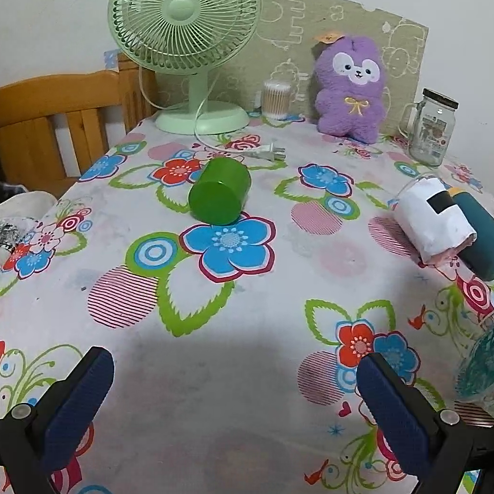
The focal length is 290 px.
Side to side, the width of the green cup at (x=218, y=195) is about 1.9 inches.
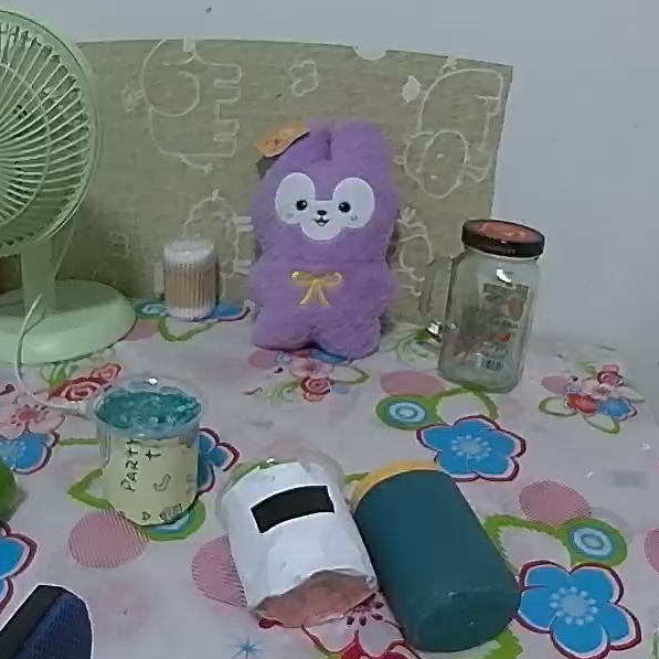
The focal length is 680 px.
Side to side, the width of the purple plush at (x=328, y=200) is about 4.9 inches.
